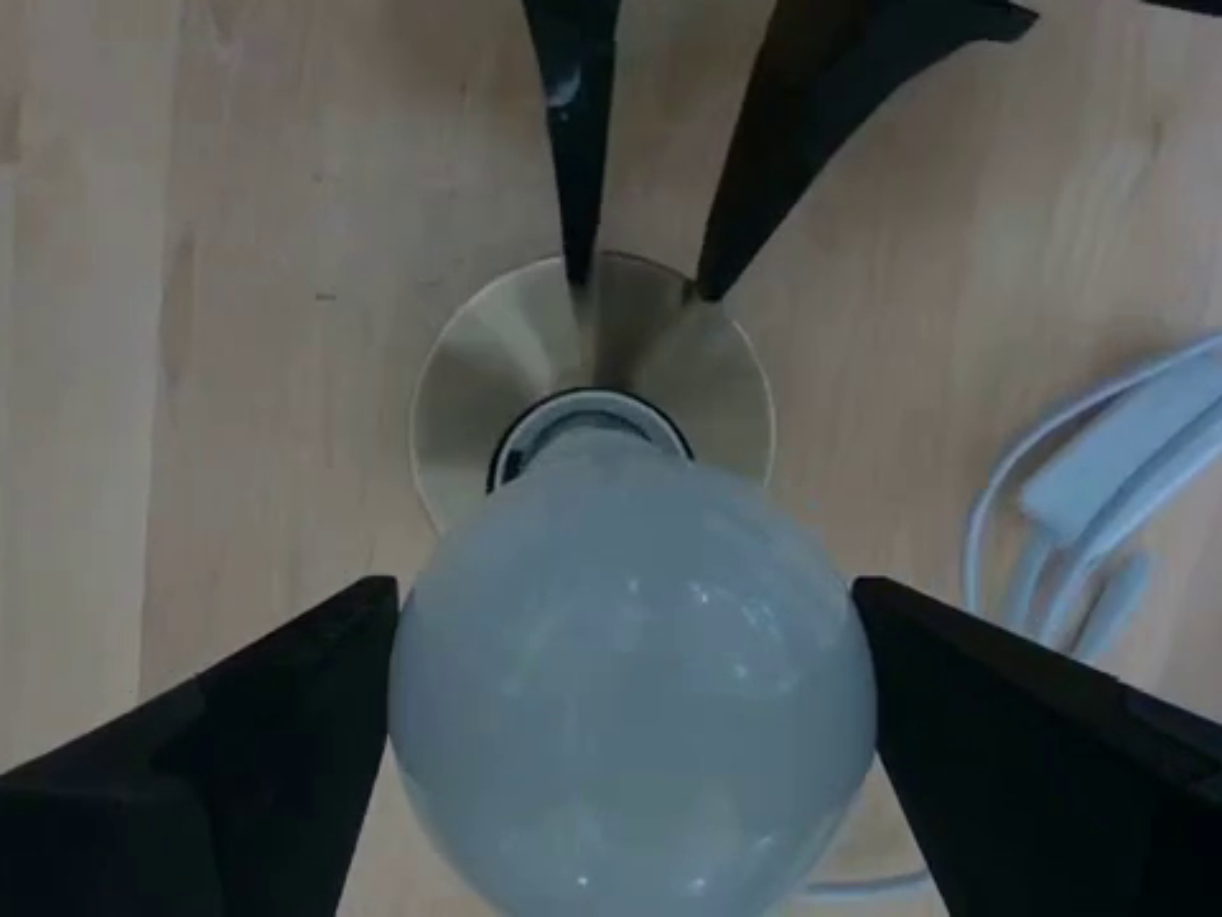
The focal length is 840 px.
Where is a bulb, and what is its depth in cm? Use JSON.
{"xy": [632, 699], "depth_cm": 8.6}
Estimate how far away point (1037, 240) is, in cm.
21.9
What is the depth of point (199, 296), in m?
0.232
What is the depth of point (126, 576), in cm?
24.9
